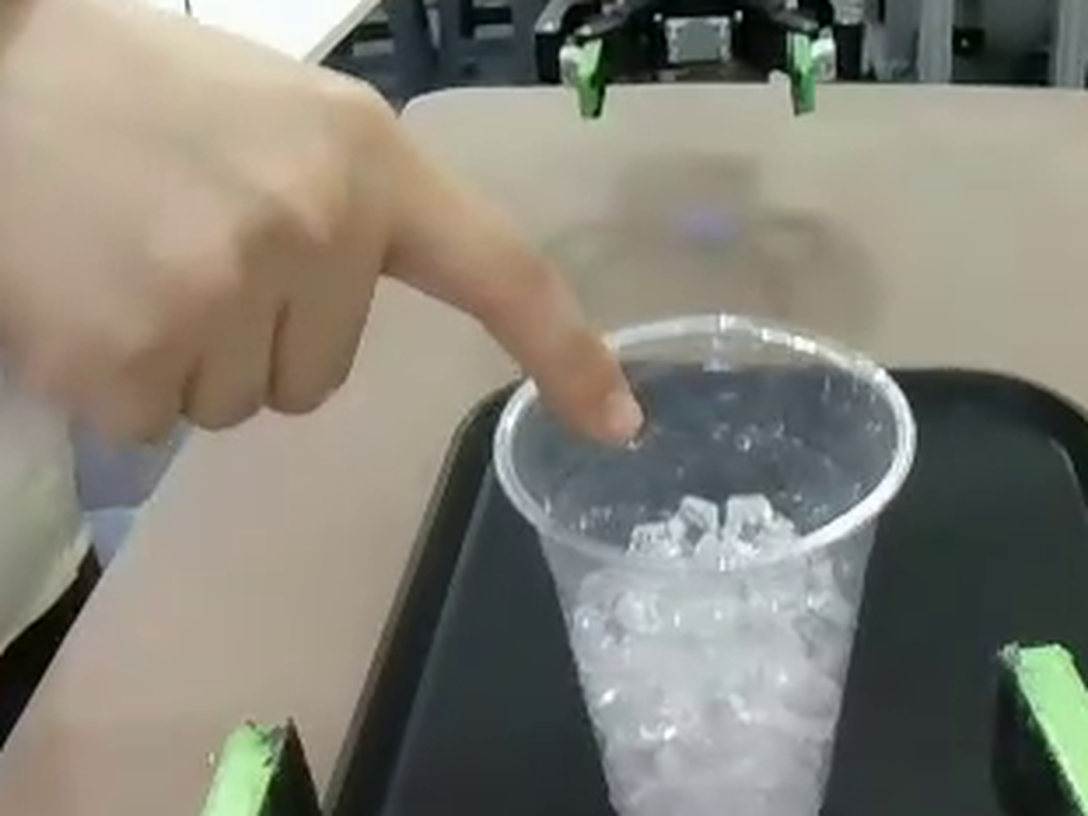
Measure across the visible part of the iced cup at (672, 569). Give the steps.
True size: about 13.1 cm
Edges: (612, 800), (738, 318)
Size in the image = sqrt((738 - 612)^2 + (800 - 318)^2) = 498 px
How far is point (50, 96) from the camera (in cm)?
21.5
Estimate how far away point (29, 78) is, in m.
0.214
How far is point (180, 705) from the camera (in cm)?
40.6
